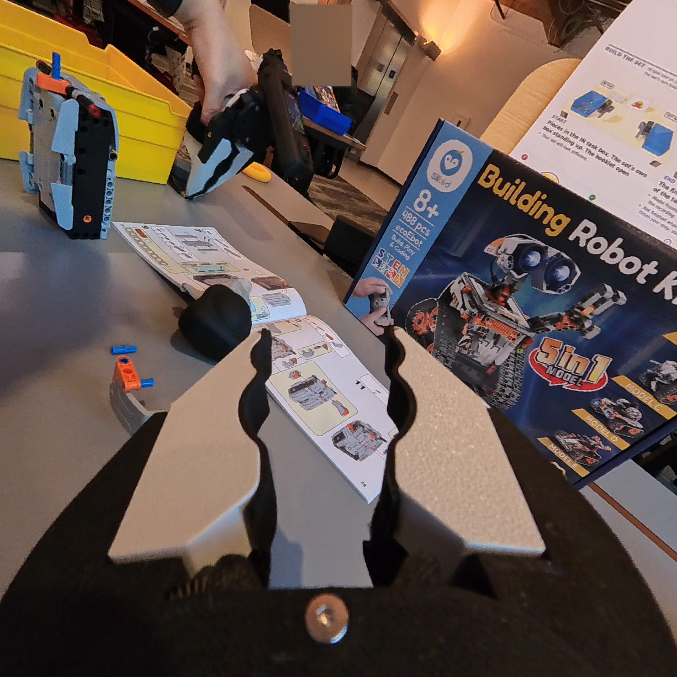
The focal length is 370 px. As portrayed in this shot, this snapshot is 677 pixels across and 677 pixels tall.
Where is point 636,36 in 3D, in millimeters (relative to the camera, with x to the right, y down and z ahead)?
(312, -315, 415)

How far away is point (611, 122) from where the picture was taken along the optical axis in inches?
16.29

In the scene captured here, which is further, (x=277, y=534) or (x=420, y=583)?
(x=277, y=534)

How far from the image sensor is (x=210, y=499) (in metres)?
0.068

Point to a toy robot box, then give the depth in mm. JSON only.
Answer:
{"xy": [559, 317], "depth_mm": 328}

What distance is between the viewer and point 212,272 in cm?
37.6

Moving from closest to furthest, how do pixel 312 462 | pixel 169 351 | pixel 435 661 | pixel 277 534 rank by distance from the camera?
pixel 435 661 < pixel 277 534 < pixel 312 462 < pixel 169 351

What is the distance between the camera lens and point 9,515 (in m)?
0.154

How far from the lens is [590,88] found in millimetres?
422

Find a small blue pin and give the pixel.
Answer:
[124, 349]

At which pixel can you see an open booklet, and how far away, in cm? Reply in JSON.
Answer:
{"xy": [321, 378], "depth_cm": 33.2}

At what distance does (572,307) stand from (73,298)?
0.402 m

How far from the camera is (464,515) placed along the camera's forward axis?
0.066m

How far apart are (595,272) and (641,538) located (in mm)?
294

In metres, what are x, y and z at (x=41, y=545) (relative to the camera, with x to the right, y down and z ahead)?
(-0.051, 0.036, 0.060)

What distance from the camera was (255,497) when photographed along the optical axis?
69 mm

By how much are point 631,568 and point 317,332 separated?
0.332 meters

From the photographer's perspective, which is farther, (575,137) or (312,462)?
(575,137)

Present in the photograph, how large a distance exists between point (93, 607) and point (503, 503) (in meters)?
0.070

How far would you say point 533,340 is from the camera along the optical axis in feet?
1.130
